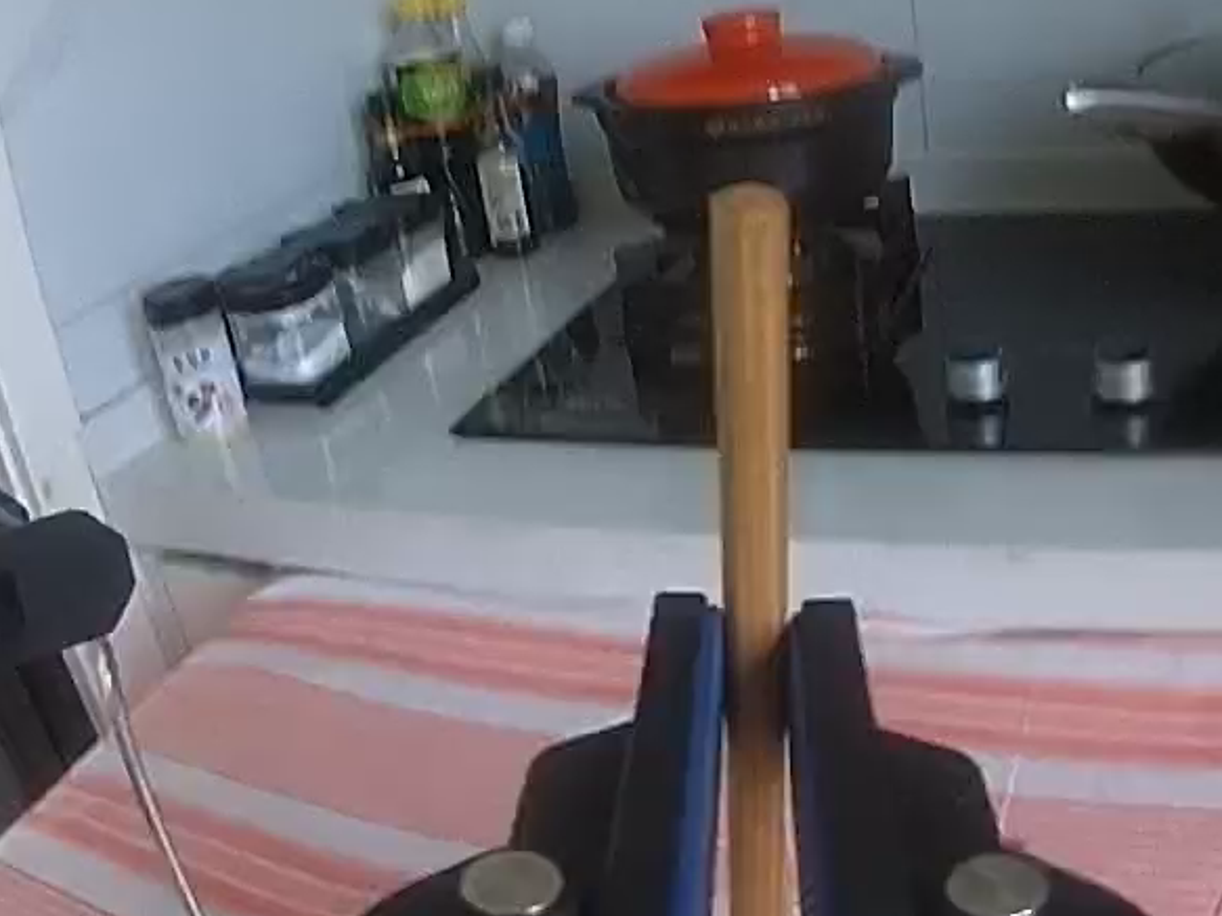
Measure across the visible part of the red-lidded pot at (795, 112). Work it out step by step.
True size ≈ 20.6 cm
Edge pixels: (600, 127), (893, 104)
Apparent size = √((893 − 600)² + (127 − 104)²) = 294 px
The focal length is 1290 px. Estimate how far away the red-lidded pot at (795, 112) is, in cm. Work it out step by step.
Depth = focal length × true size / apparent size = 1290 × 20.6 / 294 = 90.4 cm
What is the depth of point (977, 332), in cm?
87.2
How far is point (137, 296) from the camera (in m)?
0.872
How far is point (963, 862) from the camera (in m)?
0.085
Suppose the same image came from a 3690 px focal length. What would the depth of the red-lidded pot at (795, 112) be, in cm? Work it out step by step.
Depth = focal length × true size / apparent size = 3690 × 20.6 / 294 = 258.6 cm
